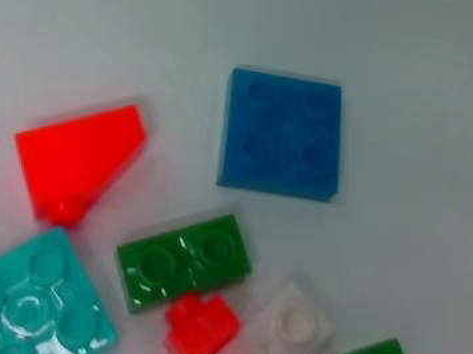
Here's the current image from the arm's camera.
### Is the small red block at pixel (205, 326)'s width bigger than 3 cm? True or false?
False

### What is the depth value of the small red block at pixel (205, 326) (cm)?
19.1 cm

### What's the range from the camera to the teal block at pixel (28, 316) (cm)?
18.5 cm

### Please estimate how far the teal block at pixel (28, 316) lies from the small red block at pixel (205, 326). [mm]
41 mm

